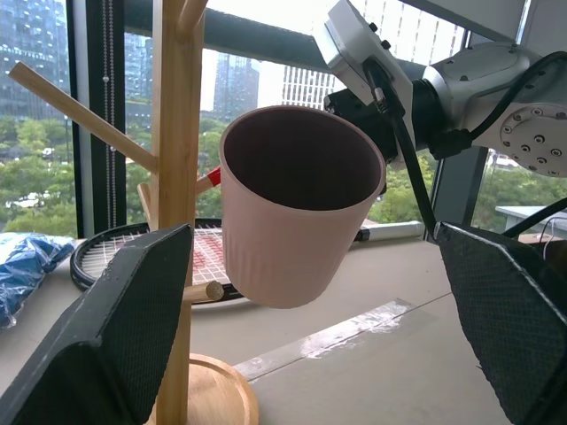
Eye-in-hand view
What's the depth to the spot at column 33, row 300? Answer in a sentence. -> Judging by eye, the spot at column 33, row 300 is 404 mm from the camera.
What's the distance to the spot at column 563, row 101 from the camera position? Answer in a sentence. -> Measured from the camera, the spot at column 563, row 101 is 221 mm away.
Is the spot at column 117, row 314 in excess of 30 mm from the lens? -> yes
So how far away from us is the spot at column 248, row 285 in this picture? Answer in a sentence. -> From the lens, the spot at column 248, row 285 is about 181 mm away.
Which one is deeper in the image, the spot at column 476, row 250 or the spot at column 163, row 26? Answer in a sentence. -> Comparing the spot at column 163, row 26 with the spot at column 476, row 250, the object at greater depth is the spot at column 163, row 26.
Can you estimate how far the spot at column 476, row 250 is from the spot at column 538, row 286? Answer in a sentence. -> From the spot at column 538, row 286 to the spot at column 476, row 250 it is 18 mm.
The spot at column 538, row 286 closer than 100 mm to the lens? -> yes
